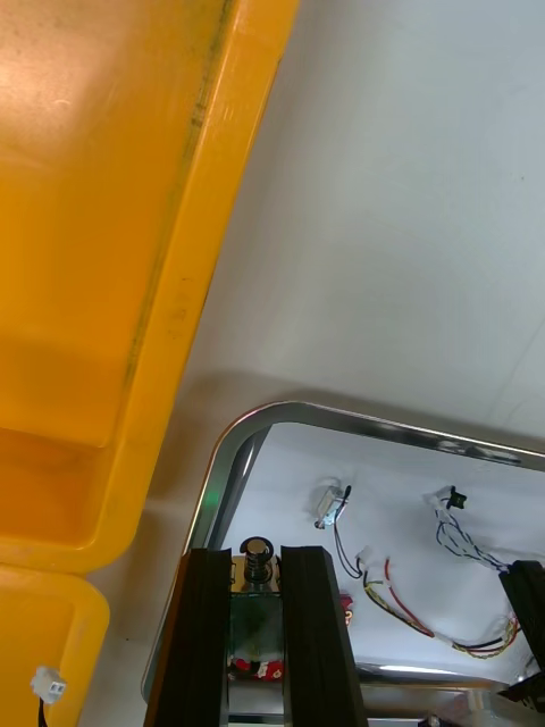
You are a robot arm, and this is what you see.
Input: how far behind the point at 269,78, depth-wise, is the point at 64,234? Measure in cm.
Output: Approx. 7.2 centimeters
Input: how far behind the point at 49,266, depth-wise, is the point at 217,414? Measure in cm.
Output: Approx. 4.4 centimeters
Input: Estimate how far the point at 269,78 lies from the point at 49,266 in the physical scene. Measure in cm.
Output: Approx. 13.3 centimeters
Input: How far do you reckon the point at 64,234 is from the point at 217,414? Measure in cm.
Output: Approx. 12.0 centimeters
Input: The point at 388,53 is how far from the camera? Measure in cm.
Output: Approx. 19.3 centimeters
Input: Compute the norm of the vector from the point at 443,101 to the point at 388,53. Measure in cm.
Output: Approx. 3.3 centimeters
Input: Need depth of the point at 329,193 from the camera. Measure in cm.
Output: Approx. 21.3 centimeters
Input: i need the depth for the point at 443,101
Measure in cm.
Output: Approx. 20.3 centimeters
